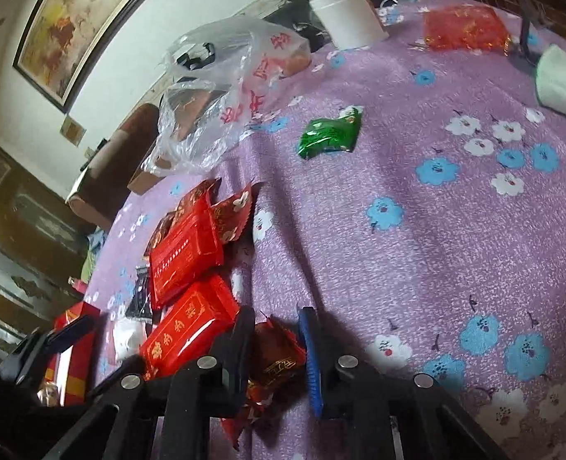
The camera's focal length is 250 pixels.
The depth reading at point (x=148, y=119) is 155.4 cm.
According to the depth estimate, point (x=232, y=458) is 9.5 cm from the camera.
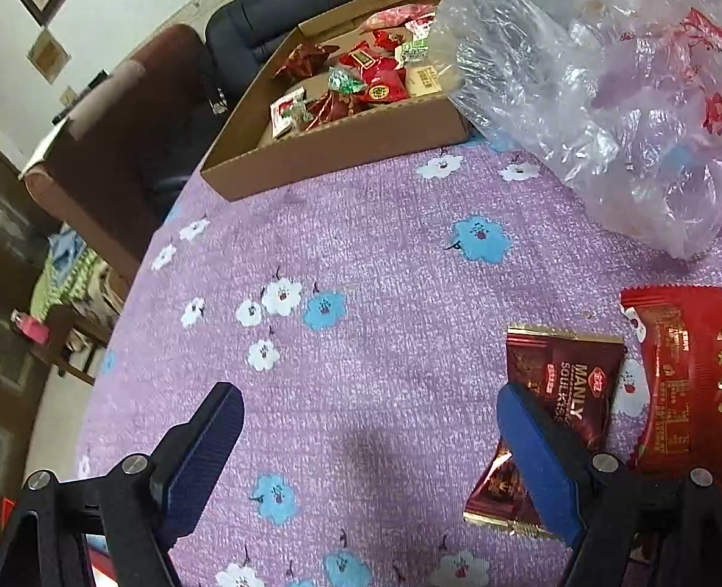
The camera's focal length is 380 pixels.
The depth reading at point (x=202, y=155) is 105.5 cm.
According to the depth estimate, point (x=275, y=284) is 20.9 cm from the camera.
